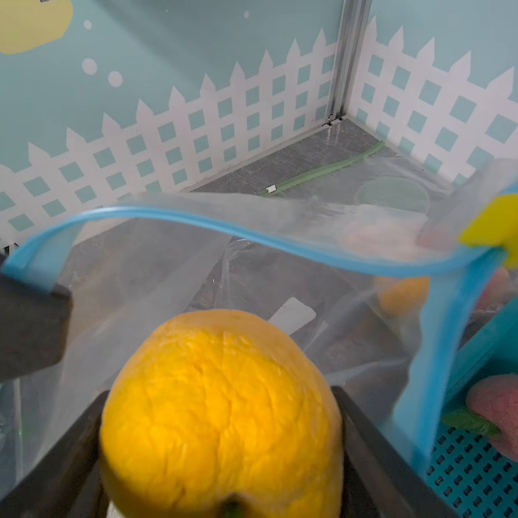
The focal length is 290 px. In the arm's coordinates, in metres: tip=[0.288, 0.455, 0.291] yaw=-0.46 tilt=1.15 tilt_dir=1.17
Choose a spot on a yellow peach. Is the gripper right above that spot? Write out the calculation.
Yellow peach: pixel (221, 403)
Spot straight below the gripper: (222, 416)
Error right in the picture ≈ 0.002 m
Error up in the picture ≈ -0.001 m
Picture right, in the arm's axes = (cos(yaw), sin(yaw)) = (cos(-0.46), sin(-0.46)) = (0.896, -0.444)
Picture up, in the arm's axes = (-sin(yaw), cos(yaw)) = (0.444, 0.896)
Move = error right × picture right + error up × picture up = 0.002 × (0.896, -0.444) + (-0.001) × (0.444, 0.896) = (0.001, -0.002) m
New position = tip + move = (0.288, 0.455) + (0.001, -0.002) = (0.289, 0.453) m
Length of the move = √(0.001² + (-0.002)²) = 0.002 m
Lined up (within 0.02 m)? 0.002 < 0.02, so yes
